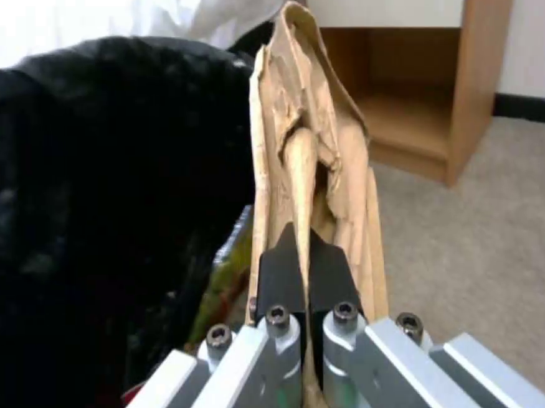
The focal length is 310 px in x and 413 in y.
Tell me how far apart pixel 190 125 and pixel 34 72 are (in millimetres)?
104

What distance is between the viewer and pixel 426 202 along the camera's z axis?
70.4 centimetres

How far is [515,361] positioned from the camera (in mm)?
447

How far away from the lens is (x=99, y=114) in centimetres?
22.2

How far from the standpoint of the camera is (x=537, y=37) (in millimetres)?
748

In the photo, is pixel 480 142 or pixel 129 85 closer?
pixel 129 85

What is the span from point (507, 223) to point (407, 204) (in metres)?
0.191

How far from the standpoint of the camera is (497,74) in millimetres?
812

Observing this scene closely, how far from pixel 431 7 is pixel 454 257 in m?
0.365

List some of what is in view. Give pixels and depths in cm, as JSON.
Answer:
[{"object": "crumpled paper", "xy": [306, 142], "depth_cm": 13.2}]

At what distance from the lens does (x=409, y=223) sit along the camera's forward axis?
0.673 meters

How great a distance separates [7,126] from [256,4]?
59.8cm

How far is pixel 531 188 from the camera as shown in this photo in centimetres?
66.4

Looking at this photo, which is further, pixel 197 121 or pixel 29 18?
pixel 29 18

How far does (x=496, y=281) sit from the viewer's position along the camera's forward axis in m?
0.537

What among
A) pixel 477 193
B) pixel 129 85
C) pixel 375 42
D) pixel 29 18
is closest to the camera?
pixel 129 85

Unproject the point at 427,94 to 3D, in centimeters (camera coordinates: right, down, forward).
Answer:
(45.5, -24.1, 89.6)

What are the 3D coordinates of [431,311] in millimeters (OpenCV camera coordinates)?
(276, 140, 526)
